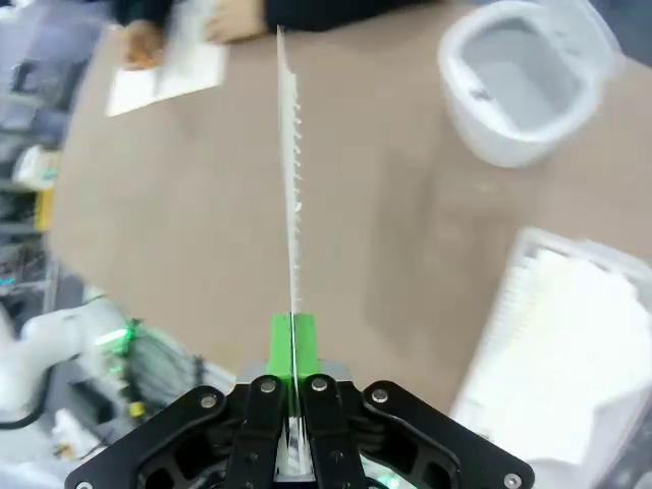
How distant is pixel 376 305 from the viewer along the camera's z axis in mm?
448

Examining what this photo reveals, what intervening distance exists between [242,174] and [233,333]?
0.753ft

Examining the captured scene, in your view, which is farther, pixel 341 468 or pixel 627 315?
pixel 627 315

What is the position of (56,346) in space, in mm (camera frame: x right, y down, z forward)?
(-578, 202, 629)

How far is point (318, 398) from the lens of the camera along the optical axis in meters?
0.099

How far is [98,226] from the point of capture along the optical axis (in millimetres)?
630

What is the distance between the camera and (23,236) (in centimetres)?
209.4

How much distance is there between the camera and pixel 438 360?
16.68 inches

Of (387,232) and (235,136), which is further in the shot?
(235,136)

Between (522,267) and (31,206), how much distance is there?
2.642 metres

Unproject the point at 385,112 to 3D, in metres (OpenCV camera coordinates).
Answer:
(0.073, -0.173, 0.432)

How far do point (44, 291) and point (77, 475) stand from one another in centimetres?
288.7

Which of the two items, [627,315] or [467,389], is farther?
[467,389]

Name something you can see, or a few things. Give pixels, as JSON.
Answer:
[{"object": "sheet", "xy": [292, 172]}]

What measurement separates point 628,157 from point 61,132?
2.729 metres

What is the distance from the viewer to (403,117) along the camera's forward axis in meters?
0.424

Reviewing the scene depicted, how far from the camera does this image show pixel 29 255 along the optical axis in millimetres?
2192

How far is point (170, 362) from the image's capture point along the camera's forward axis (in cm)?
75.2
